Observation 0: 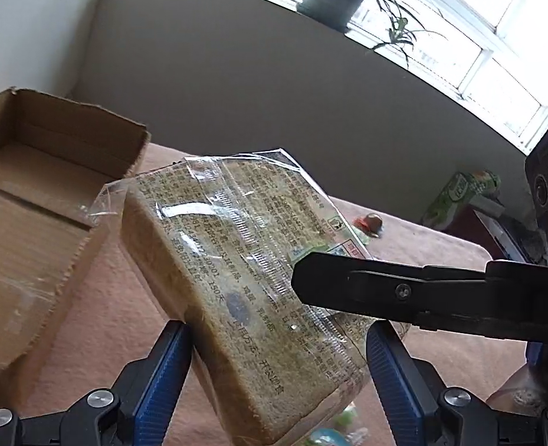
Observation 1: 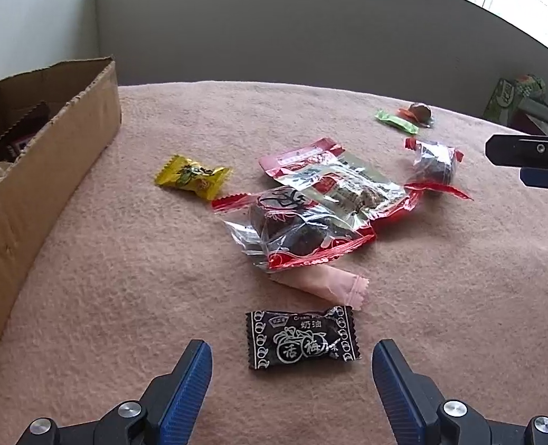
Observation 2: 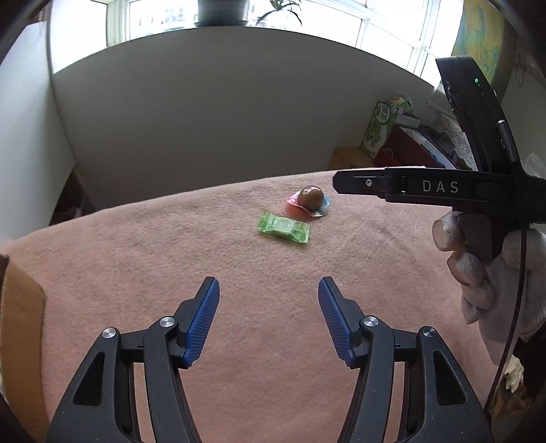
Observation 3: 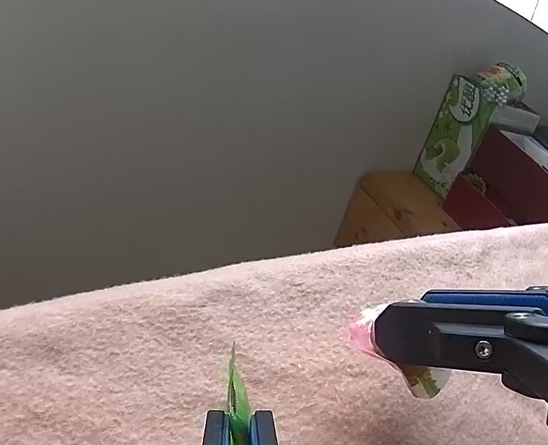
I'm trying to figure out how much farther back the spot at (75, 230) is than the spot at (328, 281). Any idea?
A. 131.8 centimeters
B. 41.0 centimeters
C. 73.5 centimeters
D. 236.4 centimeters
B
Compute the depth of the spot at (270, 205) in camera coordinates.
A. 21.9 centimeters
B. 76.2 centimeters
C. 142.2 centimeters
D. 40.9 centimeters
B
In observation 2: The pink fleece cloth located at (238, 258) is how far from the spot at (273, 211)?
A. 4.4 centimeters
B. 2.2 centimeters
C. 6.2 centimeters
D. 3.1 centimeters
C
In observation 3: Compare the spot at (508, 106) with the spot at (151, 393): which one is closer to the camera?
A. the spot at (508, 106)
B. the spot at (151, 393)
B
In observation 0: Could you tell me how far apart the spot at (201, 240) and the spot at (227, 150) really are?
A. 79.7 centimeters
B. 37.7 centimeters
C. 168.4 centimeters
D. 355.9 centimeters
A
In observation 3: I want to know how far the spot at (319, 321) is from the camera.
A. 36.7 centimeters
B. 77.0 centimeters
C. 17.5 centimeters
C
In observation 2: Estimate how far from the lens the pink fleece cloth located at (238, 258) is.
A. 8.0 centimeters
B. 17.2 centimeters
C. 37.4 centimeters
B
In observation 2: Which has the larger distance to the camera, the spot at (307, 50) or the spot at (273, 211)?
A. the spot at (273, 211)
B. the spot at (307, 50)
B
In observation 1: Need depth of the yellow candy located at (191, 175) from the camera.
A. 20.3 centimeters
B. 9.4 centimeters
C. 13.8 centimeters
A
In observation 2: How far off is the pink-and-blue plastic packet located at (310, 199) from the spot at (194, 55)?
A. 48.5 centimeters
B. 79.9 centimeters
A
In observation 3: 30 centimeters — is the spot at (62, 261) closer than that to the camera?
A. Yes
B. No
B
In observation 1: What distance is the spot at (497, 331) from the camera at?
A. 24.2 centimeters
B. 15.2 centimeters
B
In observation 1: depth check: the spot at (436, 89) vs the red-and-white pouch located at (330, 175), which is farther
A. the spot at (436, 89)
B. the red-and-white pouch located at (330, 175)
A
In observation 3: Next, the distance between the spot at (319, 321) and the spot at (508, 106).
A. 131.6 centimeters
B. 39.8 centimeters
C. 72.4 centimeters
C
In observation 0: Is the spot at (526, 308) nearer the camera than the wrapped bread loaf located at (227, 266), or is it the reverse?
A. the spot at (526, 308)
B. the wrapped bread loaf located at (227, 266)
A
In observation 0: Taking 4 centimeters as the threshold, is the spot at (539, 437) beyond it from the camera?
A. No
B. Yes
B
